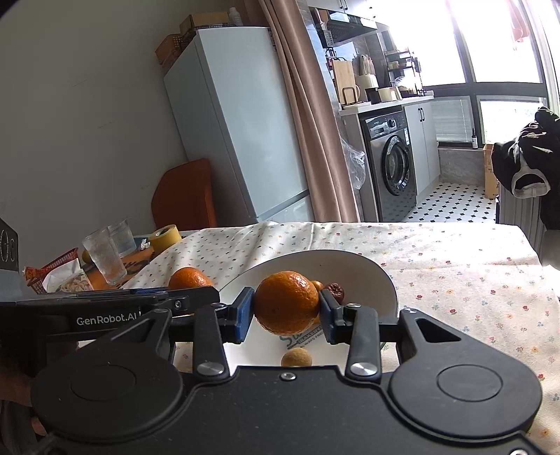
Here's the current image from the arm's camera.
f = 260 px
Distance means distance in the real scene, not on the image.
Prompt: Please compute the straight-line distance between the point at (443, 47) and the point at (105, 63).
Response: The distance is about 2767 mm.

Prompt: distance camera the point at (138, 333)
Response: The point at (138, 333) sits about 74 mm away.

Prompt: Which is closest to the camera between the point at (293, 351) and the point at (134, 159)?
Response: The point at (293, 351) is nearer the lens.

Prompt: Tell me if the point at (105, 63) is nearer to the camera than 2000 mm.
Response: yes

Prompt: Depth estimate for the point at (220, 192), please.
Response: That's 1210 mm.

Prompt: which is nearer, the point at (508, 277) or the point at (443, 47)
Response: I'd say the point at (508, 277).

Prompt: What's the spatial distance between the point at (508, 277) and the point at (138, 333)?
Response: Estimated: 344 mm.

Prompt: For the log: distance between the point at (293, 351) and the point at (134, 159)?
Response: Estimated: 1372 mm.

